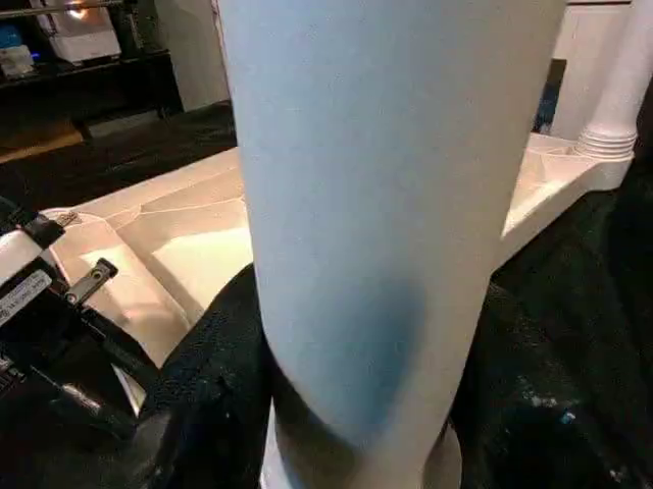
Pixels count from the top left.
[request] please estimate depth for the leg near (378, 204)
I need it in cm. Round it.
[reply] 5 centimeters
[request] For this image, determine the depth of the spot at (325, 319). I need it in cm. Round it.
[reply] 6 centimeters
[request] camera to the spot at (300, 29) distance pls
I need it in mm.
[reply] 43 millimeters
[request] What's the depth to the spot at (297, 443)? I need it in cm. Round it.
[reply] 8 centimeters
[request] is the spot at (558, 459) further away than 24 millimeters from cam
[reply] yes
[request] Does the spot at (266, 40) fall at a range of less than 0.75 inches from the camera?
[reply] no
